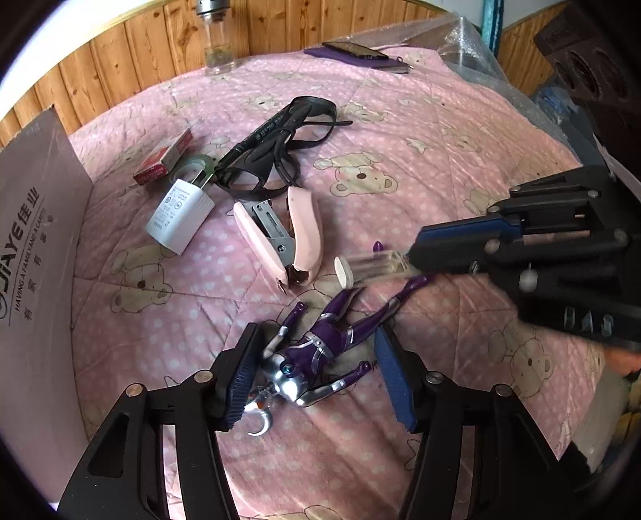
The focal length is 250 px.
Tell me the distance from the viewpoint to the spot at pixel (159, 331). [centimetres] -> Estimated at 11.6 centimeters.
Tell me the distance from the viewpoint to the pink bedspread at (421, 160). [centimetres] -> Estimated at 20.1 centimeters.
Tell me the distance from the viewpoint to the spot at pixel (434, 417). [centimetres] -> Estimated at 5.6 centimeters.
